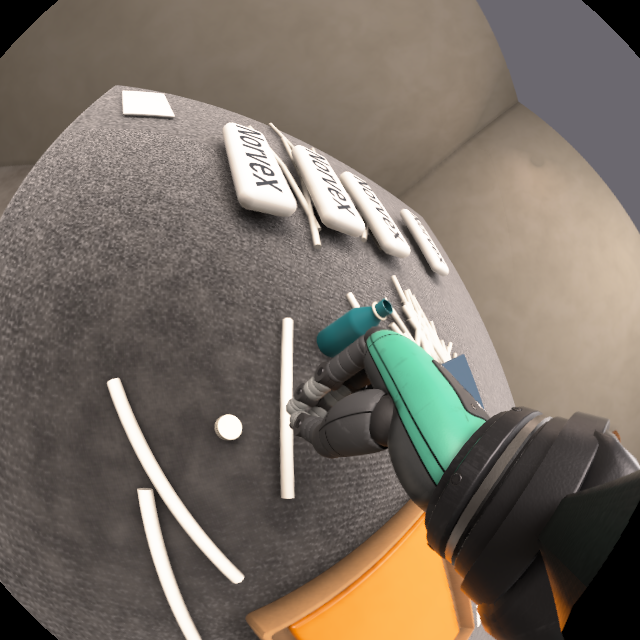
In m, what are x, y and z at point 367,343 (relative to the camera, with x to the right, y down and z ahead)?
(0.026, 0.013, 0.132)

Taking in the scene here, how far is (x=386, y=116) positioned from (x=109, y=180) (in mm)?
1844

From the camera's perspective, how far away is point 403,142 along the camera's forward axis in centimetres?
159.5

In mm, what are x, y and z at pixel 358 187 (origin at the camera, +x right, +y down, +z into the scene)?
(123, -424, 714)

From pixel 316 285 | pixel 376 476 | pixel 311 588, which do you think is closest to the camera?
pixel 311 588

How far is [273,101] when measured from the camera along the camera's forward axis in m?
1.067

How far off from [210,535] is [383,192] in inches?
58.73

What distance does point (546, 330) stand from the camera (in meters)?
1.315

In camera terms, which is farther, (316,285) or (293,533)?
(316,285)

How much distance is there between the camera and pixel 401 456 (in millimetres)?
72

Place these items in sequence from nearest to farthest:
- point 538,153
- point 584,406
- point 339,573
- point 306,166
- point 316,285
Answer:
point 339,573 → point 316,285 → point 306,166 → point 584,406 → point 538,153

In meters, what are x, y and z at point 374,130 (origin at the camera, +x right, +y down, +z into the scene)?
(0.405, -1.408, 1.446)

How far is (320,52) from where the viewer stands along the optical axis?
2.668 feet

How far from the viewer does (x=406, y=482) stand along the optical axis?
0.221ft

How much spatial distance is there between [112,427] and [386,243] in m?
0.692

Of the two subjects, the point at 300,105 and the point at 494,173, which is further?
the point at 494,173

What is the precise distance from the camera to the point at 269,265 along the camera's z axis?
0.404m

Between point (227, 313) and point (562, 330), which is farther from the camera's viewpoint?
point (562, 330)

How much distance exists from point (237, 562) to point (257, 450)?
0.139 m

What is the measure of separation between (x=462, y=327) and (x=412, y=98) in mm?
1641

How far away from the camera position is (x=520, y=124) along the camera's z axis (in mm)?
1193

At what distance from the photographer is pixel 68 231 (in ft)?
0.635

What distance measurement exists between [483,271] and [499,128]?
56.02 inches
